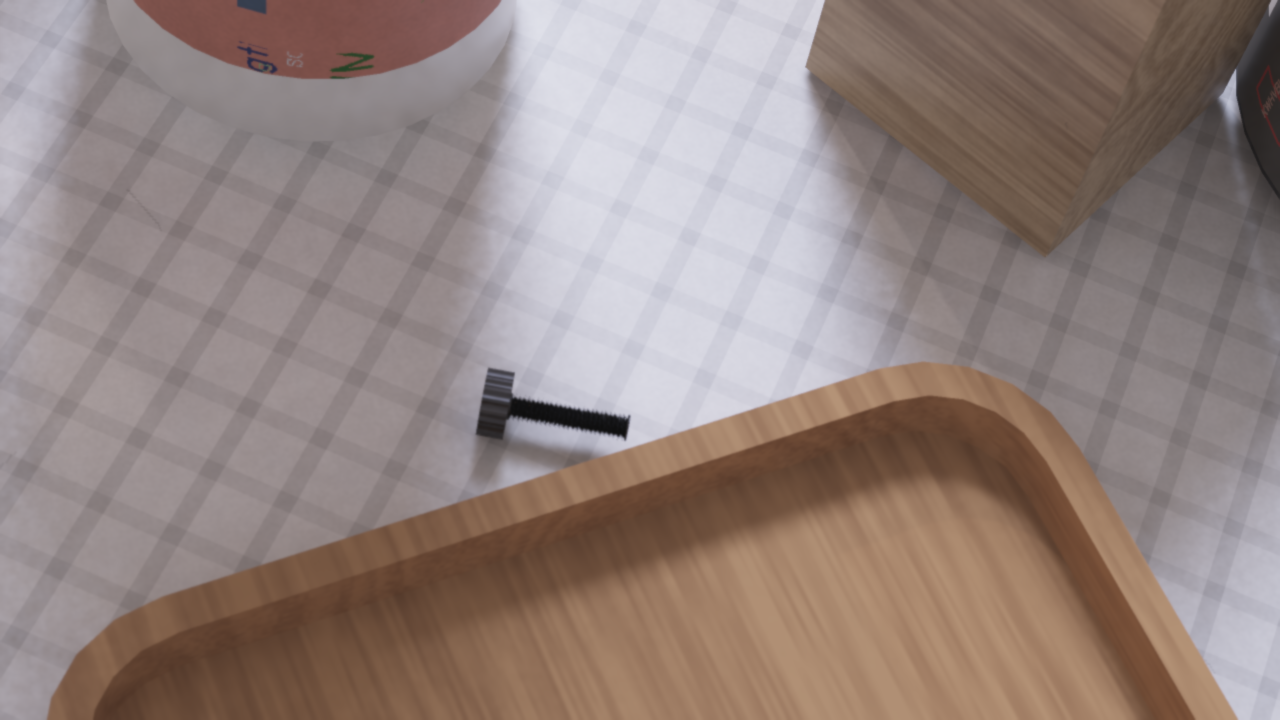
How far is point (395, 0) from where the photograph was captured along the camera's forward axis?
0.353 metres

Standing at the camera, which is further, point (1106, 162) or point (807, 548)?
point (1106, 162)

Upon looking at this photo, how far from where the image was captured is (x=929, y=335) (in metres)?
0.372

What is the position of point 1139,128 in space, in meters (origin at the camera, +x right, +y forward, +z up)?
(0.074, 0.372, 0.034)

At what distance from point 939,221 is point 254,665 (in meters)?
0.127

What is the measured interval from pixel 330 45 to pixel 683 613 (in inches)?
3.75

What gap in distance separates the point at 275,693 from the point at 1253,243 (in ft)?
0.549

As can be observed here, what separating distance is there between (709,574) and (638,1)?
10.4 cm

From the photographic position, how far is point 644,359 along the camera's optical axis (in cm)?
36.3

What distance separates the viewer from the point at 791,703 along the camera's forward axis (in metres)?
0.333

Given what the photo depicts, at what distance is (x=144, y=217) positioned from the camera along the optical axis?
1.197 ft

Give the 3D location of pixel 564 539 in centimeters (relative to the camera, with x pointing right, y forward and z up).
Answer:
(-1.0, 34.2, -2.4)

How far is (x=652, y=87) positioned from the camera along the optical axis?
0.390m

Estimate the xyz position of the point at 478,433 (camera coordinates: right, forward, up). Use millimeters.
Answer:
(-22, 349, -10)

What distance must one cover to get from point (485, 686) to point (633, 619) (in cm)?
2.2

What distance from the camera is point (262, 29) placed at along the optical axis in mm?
355

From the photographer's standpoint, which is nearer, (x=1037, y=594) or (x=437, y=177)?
(x=1037, y=594)

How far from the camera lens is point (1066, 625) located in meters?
0.345

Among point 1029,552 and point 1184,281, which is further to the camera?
point 1184,281

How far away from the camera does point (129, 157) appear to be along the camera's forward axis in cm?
37.0

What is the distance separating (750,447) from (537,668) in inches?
1.65
